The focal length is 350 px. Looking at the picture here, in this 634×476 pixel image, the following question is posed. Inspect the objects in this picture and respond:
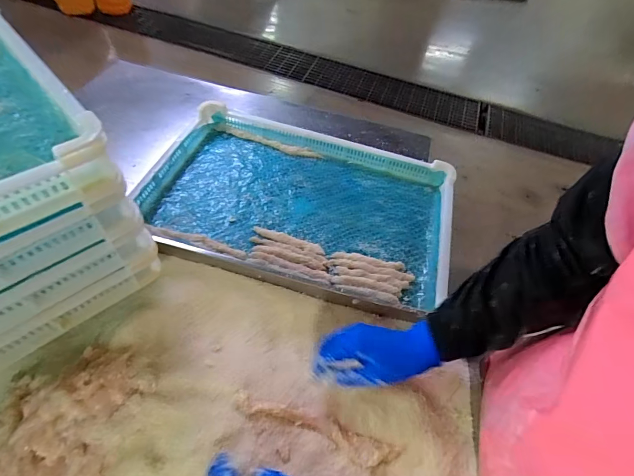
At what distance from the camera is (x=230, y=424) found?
43.6 centimetres

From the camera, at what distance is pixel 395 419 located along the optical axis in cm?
45.2

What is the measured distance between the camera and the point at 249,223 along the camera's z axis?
66.5 centimetres

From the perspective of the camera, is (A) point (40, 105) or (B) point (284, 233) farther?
(B) point (284, 233)

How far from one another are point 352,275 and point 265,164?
1.098 feet

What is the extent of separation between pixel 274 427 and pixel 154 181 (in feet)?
1.639

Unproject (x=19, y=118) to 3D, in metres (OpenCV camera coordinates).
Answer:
(-0.345, -0.139, 0.400)

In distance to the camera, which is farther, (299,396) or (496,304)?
(299,396)

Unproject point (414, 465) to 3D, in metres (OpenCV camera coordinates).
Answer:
(0.118, 0.277, 0.421)

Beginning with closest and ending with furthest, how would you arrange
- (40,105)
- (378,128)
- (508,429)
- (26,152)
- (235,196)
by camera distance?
(508,429)
(26,152)
(40,105)
(235,196)
(378,128)

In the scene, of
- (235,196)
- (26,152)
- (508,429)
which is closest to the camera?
(508,429)

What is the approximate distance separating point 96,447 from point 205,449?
5.10 inches

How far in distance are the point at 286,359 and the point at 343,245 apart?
24.0cm

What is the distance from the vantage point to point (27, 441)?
1.283 ft

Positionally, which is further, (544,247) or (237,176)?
(237,176)

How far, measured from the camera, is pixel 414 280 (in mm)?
624

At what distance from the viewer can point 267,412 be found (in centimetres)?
45.3

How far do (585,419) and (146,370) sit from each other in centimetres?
46.8

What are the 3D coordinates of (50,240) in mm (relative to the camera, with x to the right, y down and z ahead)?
(-280, 2, 363)

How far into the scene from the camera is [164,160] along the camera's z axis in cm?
70.2

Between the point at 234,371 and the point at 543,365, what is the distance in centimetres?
37.6

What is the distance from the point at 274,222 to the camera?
2.218ft

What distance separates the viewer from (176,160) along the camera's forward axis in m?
0.727
